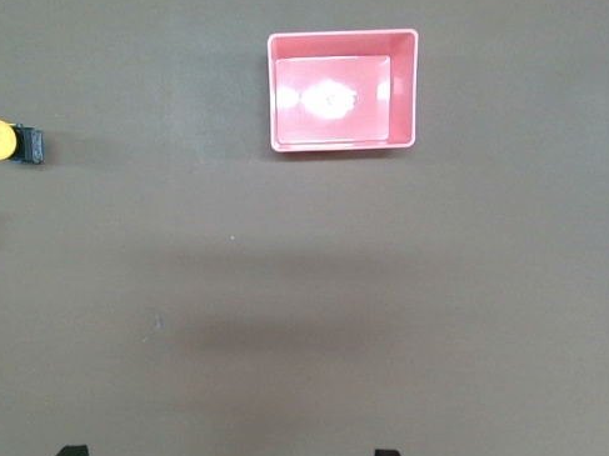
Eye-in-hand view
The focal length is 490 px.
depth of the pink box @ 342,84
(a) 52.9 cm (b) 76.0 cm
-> a
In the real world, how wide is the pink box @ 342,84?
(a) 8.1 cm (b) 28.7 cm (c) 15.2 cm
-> c
